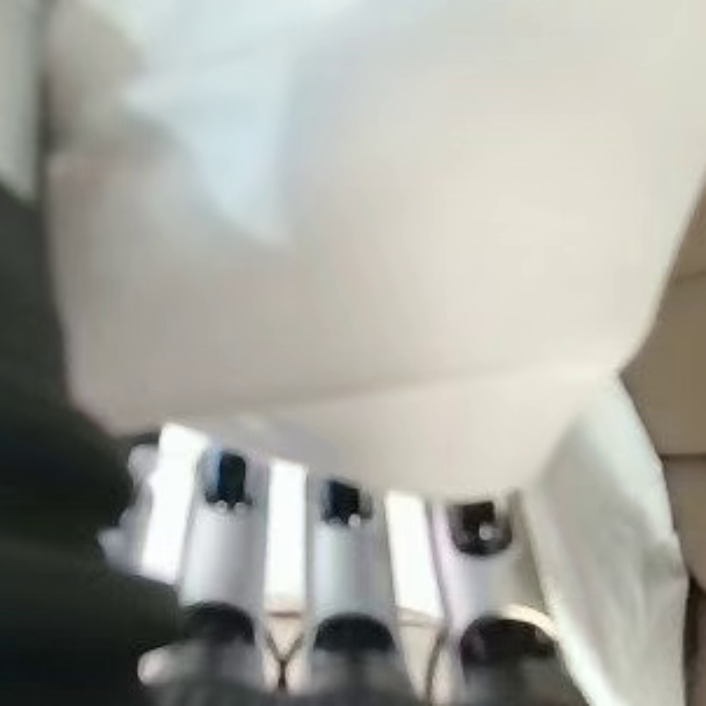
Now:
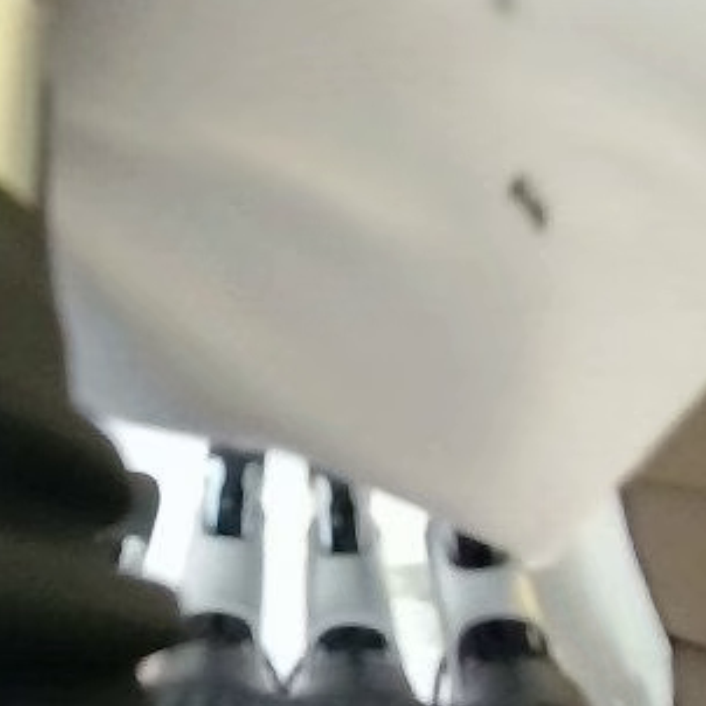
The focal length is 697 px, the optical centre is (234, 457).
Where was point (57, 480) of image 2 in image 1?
on the gripper
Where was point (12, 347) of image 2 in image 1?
on the gripper
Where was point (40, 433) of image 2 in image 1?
on the gripper
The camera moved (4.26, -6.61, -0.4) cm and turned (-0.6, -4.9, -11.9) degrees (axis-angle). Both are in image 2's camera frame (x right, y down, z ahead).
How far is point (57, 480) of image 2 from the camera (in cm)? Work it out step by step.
In image 1: it moves with the camera, so can't triangulate
Estimated depth ≈ 6.0 cm
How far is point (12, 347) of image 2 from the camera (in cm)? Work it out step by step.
In image 1: it moves with the camera, so can't triangulate
Estimated depth ≈ 6.1 cm
